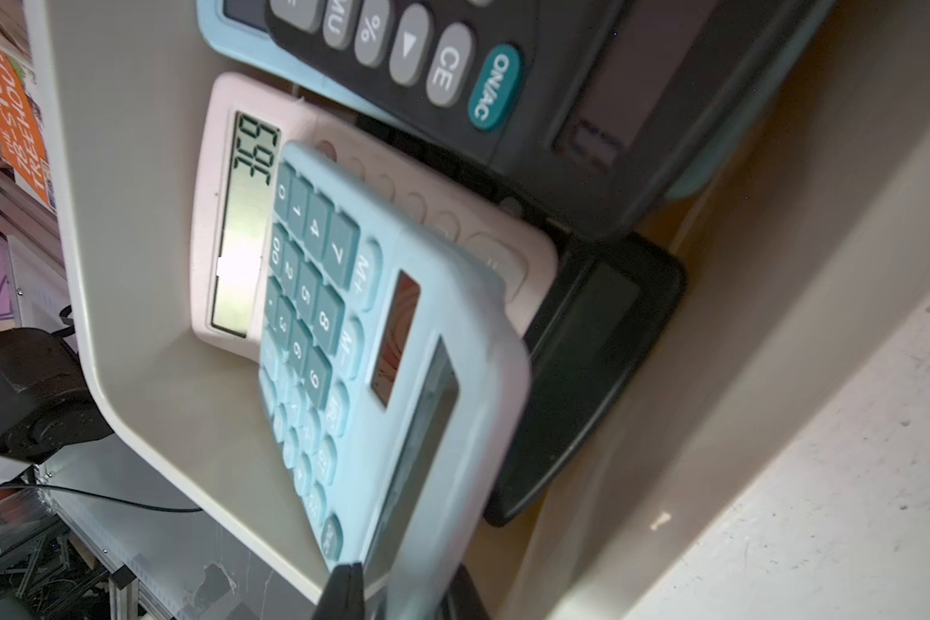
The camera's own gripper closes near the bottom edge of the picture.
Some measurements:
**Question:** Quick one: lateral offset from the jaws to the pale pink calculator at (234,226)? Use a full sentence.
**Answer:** Relative to the jaws, the side-to-side position of the pale pink calculator at (234,226) is 7.7 cm to the left.

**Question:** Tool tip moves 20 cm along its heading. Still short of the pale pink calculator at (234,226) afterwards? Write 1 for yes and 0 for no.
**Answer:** 0

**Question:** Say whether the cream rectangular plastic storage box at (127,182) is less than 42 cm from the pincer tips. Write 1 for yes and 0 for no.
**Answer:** 1

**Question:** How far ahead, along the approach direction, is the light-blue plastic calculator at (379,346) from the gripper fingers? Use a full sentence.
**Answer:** Along the gripper's pointing direction, the light-blue plastic calculator at (379,346) lies ahead of the fingertips by 3.6 cm.

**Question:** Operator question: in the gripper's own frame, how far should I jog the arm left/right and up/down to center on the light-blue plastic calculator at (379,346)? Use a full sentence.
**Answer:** Aligning the claw with the light-blue plastic calculator at (379,346) in the gripper's own frame takes 0.8 cm to the left and 4.1 cm up.

